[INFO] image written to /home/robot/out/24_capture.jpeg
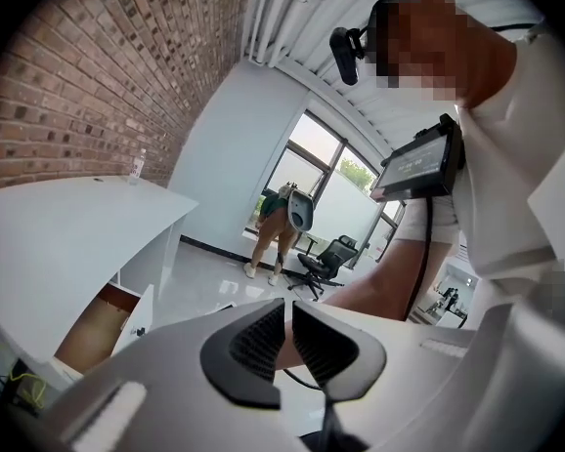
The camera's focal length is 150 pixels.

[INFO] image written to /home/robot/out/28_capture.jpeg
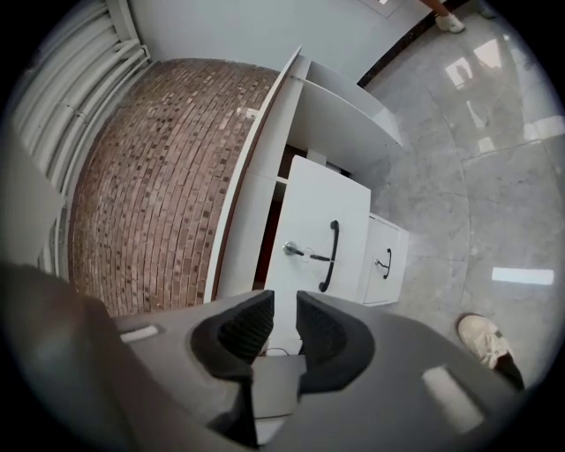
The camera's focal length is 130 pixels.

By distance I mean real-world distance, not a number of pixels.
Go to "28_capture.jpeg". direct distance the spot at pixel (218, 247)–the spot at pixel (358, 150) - 3.2 feet
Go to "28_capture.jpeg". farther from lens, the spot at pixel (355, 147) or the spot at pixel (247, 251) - The spot at pixel (355, 147)
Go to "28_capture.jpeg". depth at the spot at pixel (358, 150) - 2.5 feet
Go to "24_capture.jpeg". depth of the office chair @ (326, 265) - 7.5 feet
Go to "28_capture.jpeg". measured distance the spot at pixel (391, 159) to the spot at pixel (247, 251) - 3.2 feet
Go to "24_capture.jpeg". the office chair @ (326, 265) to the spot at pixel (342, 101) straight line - 8.9 feet
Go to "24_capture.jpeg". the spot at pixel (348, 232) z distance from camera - 10.1 feet
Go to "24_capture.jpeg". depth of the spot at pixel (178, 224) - 3.4 feet
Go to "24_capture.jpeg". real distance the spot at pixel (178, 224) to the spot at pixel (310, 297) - 6.4 feet
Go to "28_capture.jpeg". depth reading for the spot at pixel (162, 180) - 2.4 feet
